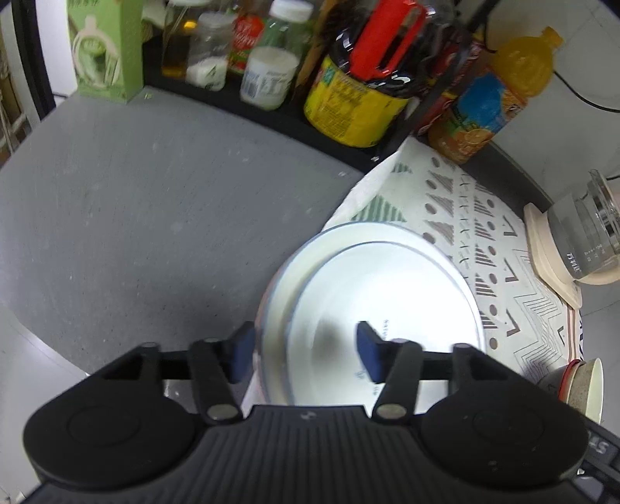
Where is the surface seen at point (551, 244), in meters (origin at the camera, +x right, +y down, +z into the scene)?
(0.413, -0.023, 0.356)

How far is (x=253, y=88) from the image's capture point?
27.1cm

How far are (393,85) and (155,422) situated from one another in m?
0.29

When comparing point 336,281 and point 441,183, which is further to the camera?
point 441,183

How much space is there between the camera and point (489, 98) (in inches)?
11.09

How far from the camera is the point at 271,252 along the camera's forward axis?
244 millimetres

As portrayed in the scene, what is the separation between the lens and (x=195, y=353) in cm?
8.8

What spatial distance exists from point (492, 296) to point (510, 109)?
0.25m

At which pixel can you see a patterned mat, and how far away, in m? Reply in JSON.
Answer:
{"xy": [484, 217], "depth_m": 0.371}

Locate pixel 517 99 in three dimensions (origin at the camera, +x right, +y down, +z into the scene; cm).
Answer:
(27.6, -20.7, 25.9)

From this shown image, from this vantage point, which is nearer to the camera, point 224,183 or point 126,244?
point 126,244

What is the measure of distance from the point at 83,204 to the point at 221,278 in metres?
0.15

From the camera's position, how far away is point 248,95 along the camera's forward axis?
0.925 feet

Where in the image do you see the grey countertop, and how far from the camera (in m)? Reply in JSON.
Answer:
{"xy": [136, 213], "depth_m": 0.217}

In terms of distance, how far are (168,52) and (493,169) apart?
533mm

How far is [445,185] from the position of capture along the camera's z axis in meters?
0.36

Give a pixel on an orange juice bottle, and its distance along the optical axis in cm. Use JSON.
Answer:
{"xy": [500, 97], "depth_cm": 27.0}

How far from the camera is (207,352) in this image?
8.9 centimetres

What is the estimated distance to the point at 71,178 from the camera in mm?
204

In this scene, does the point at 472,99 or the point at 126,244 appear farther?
the point at 472,99
